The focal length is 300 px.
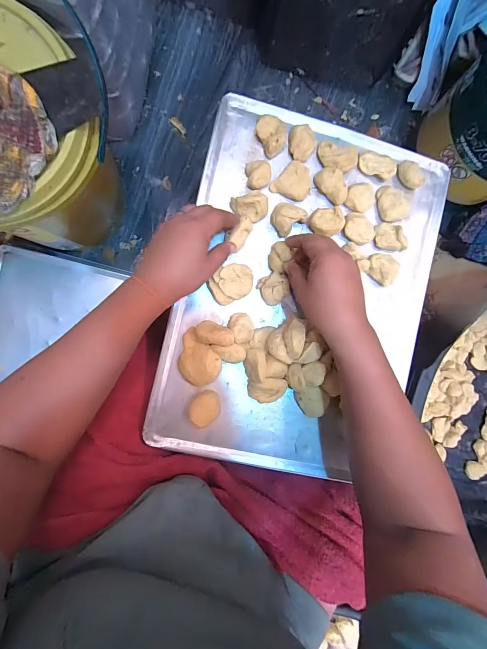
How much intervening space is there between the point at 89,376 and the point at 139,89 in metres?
0.654

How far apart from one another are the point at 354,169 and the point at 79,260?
56.1 centimetres

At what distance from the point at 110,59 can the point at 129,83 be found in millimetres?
91

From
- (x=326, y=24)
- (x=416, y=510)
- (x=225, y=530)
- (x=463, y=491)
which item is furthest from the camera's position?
(x=463, y=491)

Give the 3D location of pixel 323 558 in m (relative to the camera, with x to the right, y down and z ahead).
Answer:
(0.098, 0.287, 0.371)

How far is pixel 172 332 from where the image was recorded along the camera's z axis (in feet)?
1.244

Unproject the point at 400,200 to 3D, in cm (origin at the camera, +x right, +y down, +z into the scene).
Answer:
(20.6, -16.3, 39.8)

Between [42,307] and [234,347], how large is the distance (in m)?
0.507

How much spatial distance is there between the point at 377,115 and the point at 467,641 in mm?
913

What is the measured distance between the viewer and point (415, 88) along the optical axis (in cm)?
71.2

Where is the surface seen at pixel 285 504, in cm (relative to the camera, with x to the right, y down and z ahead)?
(5.5, 23.9, 40.3)

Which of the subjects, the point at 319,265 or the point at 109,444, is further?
the point at 109,444

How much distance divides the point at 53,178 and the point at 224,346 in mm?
305

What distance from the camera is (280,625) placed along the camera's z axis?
0.962 ft

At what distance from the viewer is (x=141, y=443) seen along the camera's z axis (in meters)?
0.371

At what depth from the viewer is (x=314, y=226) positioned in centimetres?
38.8

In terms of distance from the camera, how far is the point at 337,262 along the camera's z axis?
31.5 cm

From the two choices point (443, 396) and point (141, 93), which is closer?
point (141, 93)

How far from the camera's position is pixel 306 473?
0.400 metres

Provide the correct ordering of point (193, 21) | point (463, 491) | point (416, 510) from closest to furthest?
point (416, 510), point (193, 21), point (463, 491)

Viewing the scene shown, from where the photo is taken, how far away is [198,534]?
1.074ft

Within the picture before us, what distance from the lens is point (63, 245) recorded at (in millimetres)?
639

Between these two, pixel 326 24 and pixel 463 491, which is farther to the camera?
pixel 463 491
